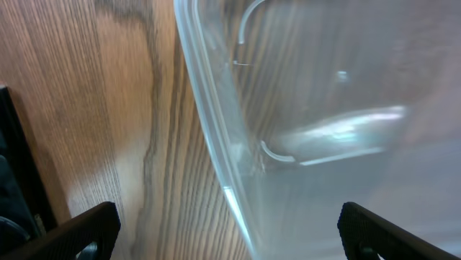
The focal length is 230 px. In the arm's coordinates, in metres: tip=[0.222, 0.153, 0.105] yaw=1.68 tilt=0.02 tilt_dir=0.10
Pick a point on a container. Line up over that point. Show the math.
Container: pixel (325, 76)
Where the gripper would land: (230, 104)
Offset right in the picture ≈ 0.079 m
Offset up in the picture ≈ 0.026 m
Picture right, in the arm's axes = (cos(yaw), sin(yaw)) = (cos(1.68), sin(1.68)) = (-0.109, 0.994)
Picture up, in the arm's axes = (-sin(yaw), cos(yaw)) = (-0.994, -0.109)
Move = offset right × picture right + offset up × picture up = 0.079 × (-0.109, 0.994) + 0.026 × (-0.994, -0.109) = (-0.034, 0.076) m
New position = tip + move = (0.222, 0.153) + (-0.034, 0.076) = (0.188, 0.229) m
Distance to move = √((-0.034)² + 0.076²) = 0.083 m
Lined up already (within 0.02 m)? 0.083 ≥ 0.02, so no
